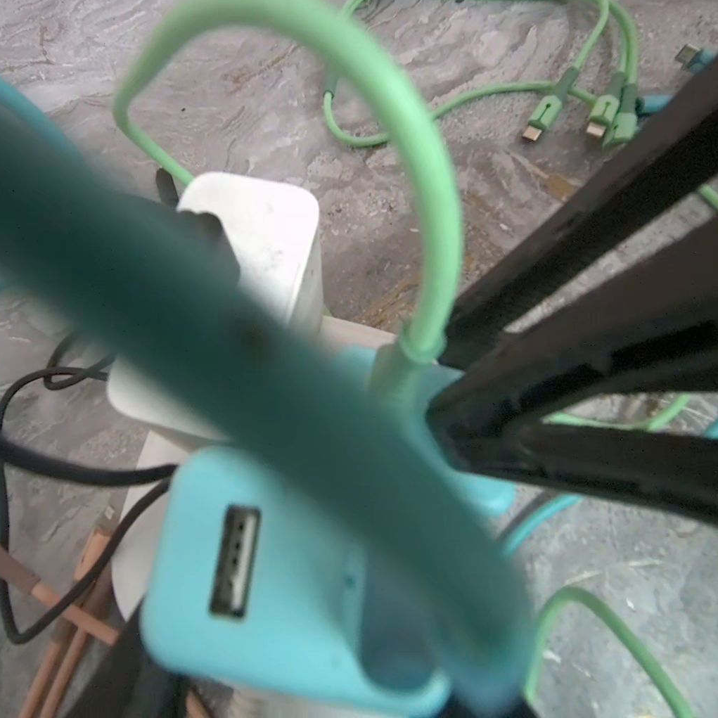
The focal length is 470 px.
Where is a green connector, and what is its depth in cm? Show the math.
Pixel: (544, 115)
Endpoints: (530, 140), (573, 67)
Size in pixels = sqrt((573 - 530)**2 + (140 - 67)**2) = 85 px
True size ~ 3.8 cm
Distance from the camera = focal length * true size / size in pixels = 470 * 3.8 / 85 = 21.0 cm
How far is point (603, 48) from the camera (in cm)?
23.3
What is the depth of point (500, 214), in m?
0.201
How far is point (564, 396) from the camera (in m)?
0.071
